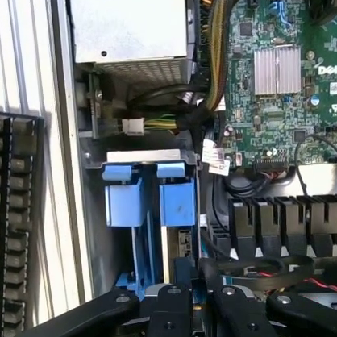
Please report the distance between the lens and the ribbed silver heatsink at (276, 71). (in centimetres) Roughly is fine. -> about 31 cm
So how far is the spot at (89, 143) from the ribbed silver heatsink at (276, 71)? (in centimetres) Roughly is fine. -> about 20 cm
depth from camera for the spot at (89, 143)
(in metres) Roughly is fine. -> about 0.20 m
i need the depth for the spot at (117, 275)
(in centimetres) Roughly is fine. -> about 27 cm
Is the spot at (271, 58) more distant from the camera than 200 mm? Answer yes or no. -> yes
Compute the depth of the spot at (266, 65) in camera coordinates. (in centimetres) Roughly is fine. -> about 30 cm
